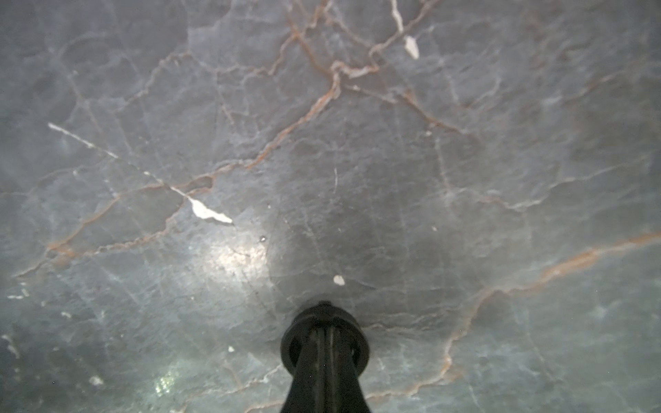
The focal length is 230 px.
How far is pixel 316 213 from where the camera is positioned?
0.085 meters

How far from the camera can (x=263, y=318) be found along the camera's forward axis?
0.098 metres

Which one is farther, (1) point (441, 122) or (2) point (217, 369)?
(2) point (217, 369)

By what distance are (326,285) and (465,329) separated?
0.061 metres

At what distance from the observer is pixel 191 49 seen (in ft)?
0.235

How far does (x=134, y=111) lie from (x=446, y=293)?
0.129 metres

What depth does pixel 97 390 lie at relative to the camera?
0.112 m

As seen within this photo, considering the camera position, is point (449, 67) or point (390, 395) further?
point (390, 395)

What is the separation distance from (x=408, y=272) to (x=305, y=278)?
0.040 metres

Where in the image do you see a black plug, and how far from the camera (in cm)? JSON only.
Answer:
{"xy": [323, 312], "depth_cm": 9.3}

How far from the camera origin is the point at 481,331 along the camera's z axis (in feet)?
0.315

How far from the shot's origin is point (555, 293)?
0.296 feet

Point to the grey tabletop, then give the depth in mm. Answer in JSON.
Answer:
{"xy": [322, 142], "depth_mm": 78}

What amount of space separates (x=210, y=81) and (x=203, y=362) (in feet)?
0.361

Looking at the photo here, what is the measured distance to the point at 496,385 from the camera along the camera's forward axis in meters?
0.103

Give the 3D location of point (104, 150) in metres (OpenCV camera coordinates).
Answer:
(-0.077, -0.018, 0.081)

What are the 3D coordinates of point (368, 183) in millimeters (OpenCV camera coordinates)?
(16, -7, 81)

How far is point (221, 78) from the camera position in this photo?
2.89 inches

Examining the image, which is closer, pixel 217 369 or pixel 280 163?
pixel 280 163
